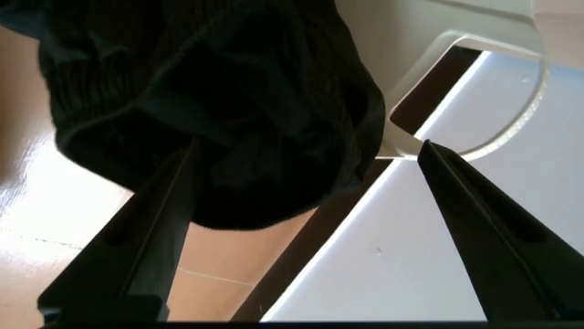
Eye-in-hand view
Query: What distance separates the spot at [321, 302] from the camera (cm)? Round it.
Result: The spot at [321, 302] sits about 68 centimetres away.
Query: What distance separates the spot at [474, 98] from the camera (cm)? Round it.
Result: The spot at [474, 98] sits about 57 centimetres away.
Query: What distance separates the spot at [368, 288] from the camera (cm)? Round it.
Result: The spot at [368, 288] sits about 60 centimetres away.
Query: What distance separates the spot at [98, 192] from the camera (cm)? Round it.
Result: The spot at [98, 192] sits about 56 centimetres away.
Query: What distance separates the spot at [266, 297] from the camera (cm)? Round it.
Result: The spot at [266, 297] sits about 83 centimetres away.
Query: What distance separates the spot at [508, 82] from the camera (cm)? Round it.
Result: The spot at [508, 82] sits about 53 centimetres away.
